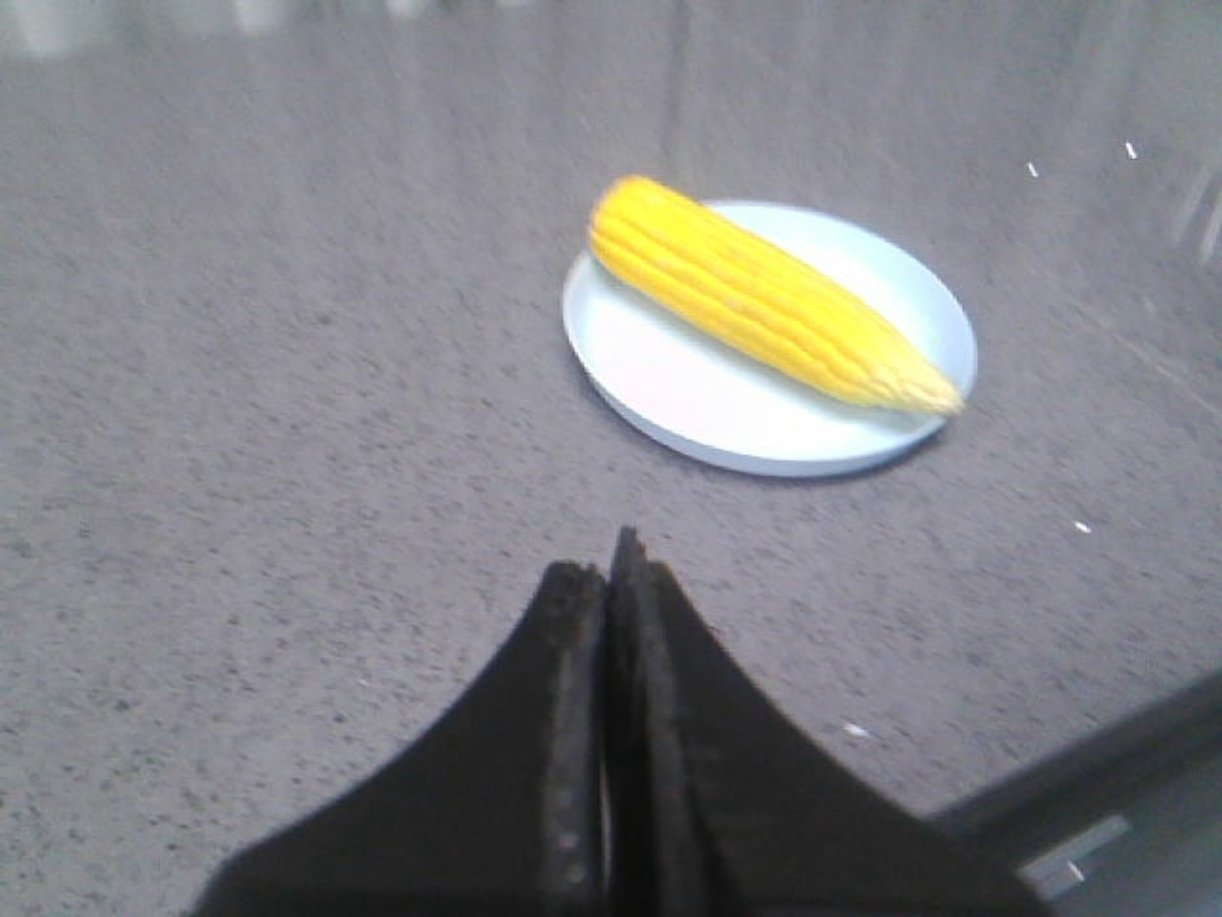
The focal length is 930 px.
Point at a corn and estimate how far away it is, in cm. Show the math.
Position in the image: (722, 277)
Edge pixels: (597, 208), (958, 411)
Size in the image = √((958 - 597)² + (411 - 208)²) = 414 px
Actual size ≈ 18.1 cm
Distance from the camera = focal length × actual size / size in the image = 930 × 18.1 / 414 = 40.7 cm
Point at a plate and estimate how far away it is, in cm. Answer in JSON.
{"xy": [697, 396], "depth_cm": 40.6}
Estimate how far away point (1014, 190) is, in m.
0.55
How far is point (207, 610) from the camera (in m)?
0.32
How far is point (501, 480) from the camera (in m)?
0.37
